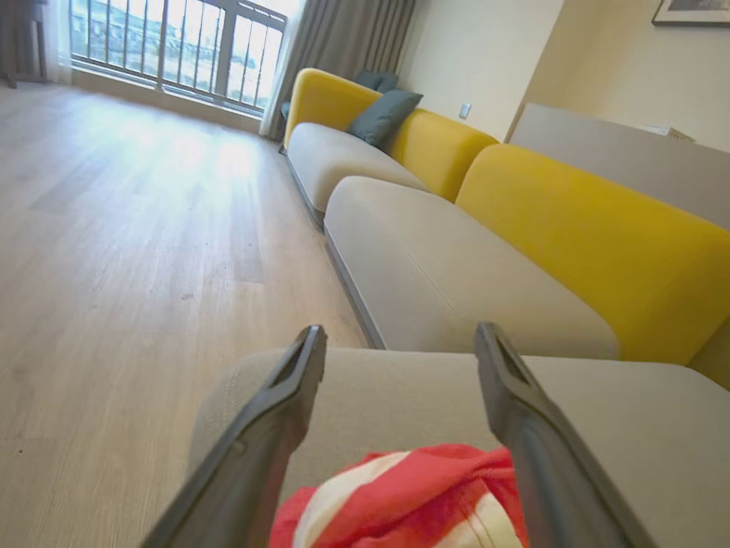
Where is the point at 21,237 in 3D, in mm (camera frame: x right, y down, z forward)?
(-1013, -107, 1174)

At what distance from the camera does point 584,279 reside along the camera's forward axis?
1.116 meters

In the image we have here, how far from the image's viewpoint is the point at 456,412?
445 millimetres

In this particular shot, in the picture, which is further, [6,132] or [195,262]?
[6,132]

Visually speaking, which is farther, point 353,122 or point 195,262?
point 353,122

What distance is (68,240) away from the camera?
1231 mm

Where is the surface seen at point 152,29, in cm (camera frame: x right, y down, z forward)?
(-170.8, -197.3, 312.8)

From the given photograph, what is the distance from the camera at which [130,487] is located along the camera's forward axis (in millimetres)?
652

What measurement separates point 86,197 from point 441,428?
5.416 feet

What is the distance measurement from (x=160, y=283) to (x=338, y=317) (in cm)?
54.0

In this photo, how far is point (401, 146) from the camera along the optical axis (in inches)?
94.15

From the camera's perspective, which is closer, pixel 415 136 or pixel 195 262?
pixel 195 262

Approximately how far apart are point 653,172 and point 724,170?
0.218 m

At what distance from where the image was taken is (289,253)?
1.589m

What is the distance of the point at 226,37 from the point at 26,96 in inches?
61.42

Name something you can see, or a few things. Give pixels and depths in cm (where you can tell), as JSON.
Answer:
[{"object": "clothing", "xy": [404, 495]}, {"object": "seat", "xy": [633, 425], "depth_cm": 52.1}]

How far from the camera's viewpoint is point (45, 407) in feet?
2.411

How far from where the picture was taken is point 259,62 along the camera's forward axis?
11.365 ft
